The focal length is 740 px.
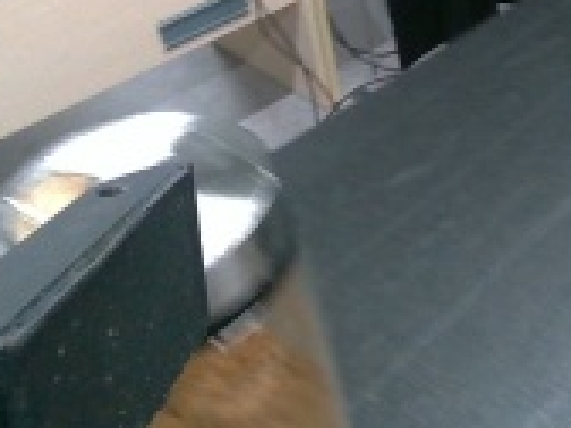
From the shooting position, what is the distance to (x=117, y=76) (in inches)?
65.66

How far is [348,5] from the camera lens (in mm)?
1953

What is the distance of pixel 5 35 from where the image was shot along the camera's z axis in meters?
1.500

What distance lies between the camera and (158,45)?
5.503ft

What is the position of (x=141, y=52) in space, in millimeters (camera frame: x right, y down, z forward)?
(-301, -351, 1669)

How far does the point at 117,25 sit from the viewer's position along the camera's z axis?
160.4cm

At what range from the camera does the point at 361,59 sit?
2.003 metres

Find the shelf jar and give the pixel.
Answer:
(226, 402)

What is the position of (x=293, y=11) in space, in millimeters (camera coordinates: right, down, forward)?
(24, -512, 1876)

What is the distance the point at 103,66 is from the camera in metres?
1.638

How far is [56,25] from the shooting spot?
5.049 ft
